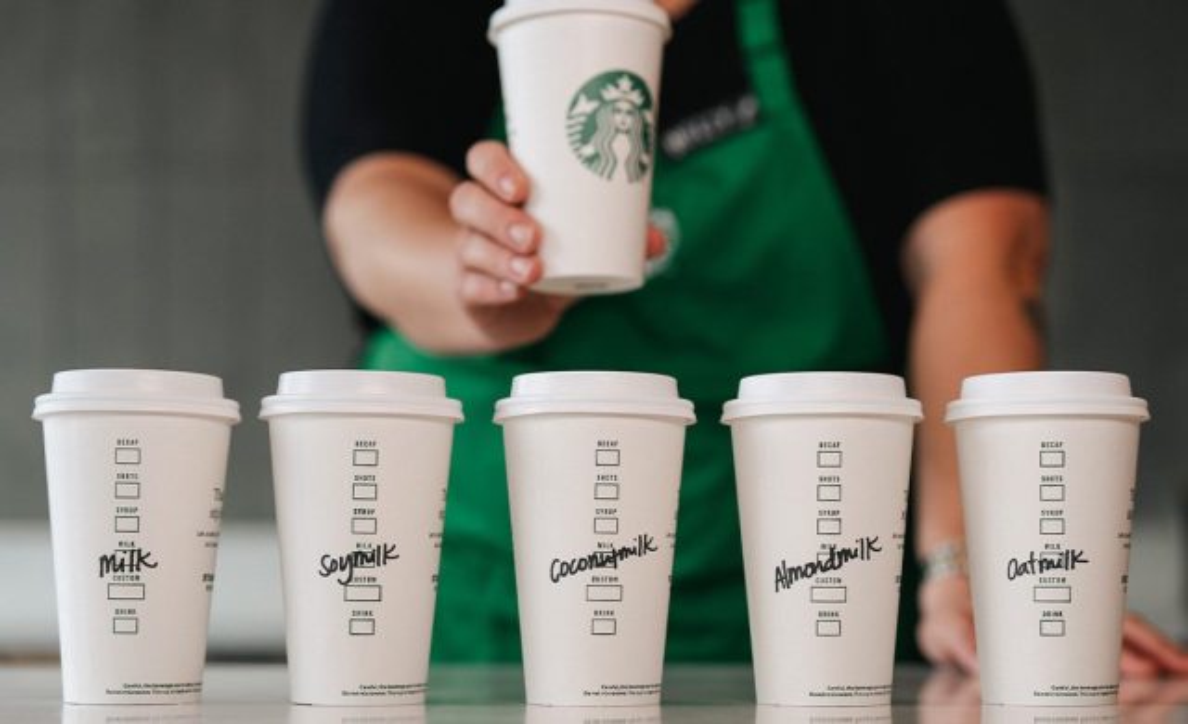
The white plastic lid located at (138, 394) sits 112.3 cm from the camera.
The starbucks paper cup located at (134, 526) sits 112.0 cm from the camera.
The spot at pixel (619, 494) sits 112.8 cm from the camera.
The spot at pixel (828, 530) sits 112.8 cm from the camera.
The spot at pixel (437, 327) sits 161.3 cm from the camera.
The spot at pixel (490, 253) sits 135.1 cm from the camera.
